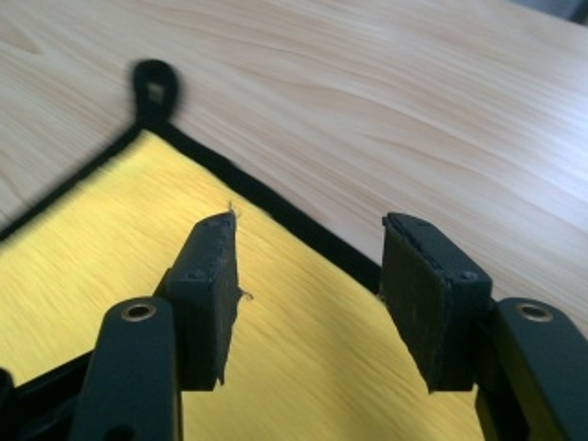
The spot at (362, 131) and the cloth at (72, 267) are thirteen centimetres apart.
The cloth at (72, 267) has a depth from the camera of fourteen centimetres.
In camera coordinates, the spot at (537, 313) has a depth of seven centimetres.
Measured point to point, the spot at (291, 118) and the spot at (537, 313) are thirteen centimetres apart.
